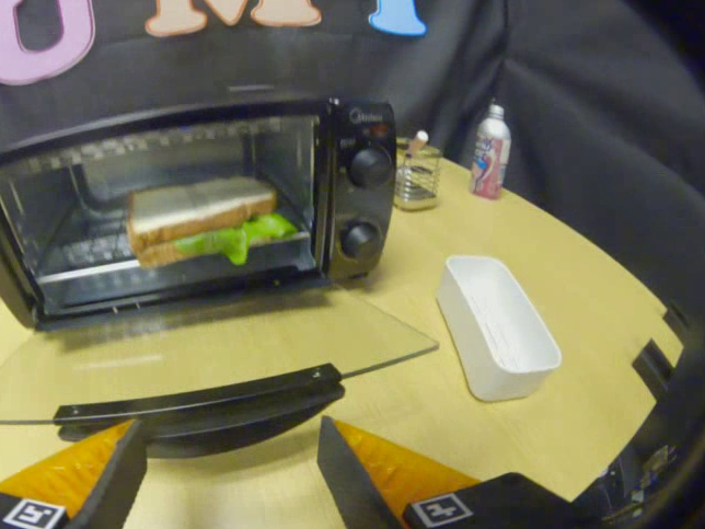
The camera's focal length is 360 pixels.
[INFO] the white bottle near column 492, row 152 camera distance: 60.7 cm
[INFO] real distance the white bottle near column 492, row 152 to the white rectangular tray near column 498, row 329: 43.0 cm
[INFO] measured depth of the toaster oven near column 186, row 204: 25.9 cm
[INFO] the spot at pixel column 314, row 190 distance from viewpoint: 27.8 cm
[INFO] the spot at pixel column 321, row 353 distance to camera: 26.7 cm
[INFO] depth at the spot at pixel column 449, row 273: 32.3 cm
